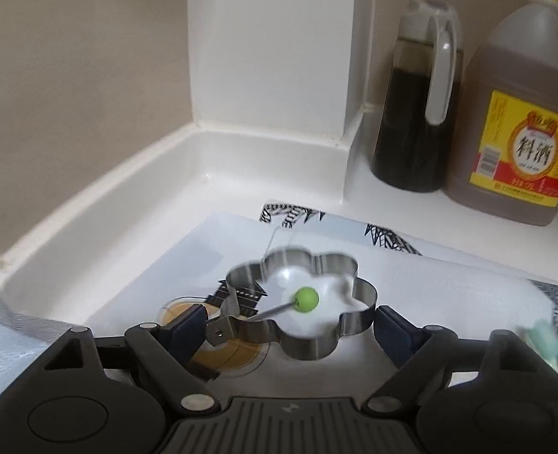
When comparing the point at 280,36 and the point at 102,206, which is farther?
the point at 280,36

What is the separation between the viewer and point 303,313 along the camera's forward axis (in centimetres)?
16.9

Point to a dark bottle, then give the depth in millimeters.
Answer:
(419, 110), 267 millimeters

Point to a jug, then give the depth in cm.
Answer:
(524, 118), 21.7 cm

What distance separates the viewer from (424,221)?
0.903 ft

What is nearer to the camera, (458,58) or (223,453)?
(223,453)

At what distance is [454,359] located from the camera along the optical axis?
78 mm

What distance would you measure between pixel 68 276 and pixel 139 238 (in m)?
0.07

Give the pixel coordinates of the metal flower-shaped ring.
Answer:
(302, 302)

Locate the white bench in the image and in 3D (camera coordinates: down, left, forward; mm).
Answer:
[131, 229], at (2, 112, 225)

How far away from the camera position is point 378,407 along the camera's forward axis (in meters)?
0.06

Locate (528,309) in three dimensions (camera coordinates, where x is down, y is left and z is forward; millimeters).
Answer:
(52, -162, 156)

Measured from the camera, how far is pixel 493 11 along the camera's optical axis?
24.8 cm

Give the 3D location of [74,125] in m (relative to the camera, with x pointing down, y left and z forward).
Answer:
(-0.066, 0.133, 0.168)

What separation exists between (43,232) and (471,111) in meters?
0.36

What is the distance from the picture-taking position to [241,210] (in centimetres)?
26.3

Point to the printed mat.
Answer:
(451,289)

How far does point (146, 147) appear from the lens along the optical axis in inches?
9.58

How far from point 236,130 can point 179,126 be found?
5.4 cm

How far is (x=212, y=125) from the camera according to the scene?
0.29 m

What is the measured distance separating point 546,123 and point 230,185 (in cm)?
31.3

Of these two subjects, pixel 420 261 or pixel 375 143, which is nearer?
pixel 420 261
